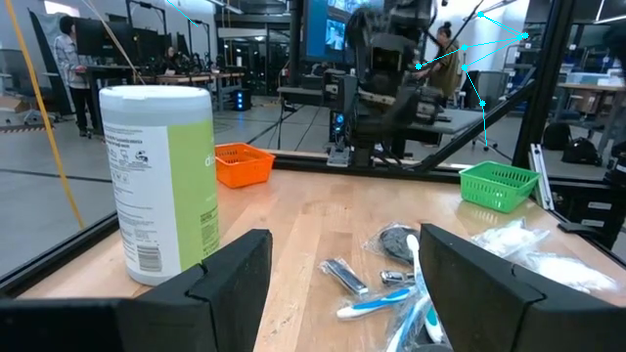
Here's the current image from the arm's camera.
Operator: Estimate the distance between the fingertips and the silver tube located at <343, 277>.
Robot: approx 29.0 cm
